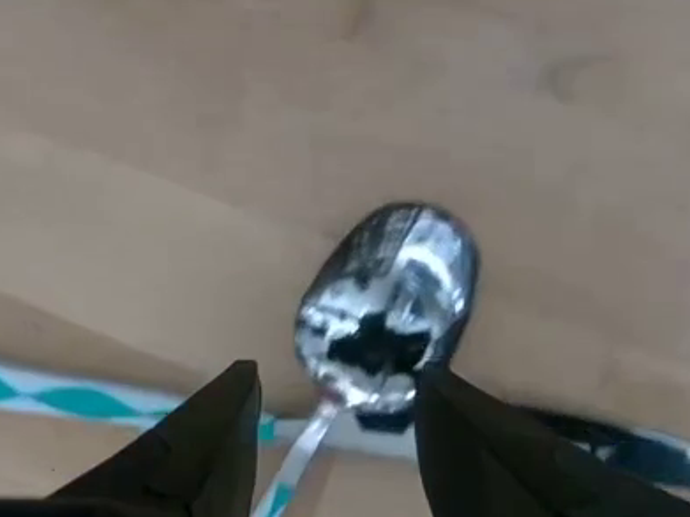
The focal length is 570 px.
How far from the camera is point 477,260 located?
0.15 m

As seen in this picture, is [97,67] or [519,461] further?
[97,67]

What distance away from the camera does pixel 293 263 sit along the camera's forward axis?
6.07 inches

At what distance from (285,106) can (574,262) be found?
0.08 metres

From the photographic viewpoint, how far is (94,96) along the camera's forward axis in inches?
6.25

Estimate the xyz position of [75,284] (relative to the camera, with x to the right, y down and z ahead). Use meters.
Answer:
(-0.080, 0.008, 0.161)

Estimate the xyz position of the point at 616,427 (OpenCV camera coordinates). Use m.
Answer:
(0.066, 0.042, 0.146)

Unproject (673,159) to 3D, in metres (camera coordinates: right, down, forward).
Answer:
(0.076, -0.023, 0.143)

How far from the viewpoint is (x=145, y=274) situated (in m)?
0.16

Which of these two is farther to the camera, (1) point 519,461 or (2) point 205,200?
(2) point 205,200

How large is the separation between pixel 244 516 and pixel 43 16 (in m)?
0.15

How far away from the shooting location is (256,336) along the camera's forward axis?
0.512 ft

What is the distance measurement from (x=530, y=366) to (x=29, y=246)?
0.14 meters

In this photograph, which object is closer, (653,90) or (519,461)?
(519,461)

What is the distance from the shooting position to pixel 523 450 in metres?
0.07

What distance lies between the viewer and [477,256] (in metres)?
0.15

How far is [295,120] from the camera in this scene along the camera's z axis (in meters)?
0.15

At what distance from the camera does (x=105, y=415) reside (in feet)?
0.52

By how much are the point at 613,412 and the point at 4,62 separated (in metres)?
0.19

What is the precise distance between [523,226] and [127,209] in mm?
106

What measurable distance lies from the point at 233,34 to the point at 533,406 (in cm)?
12.5
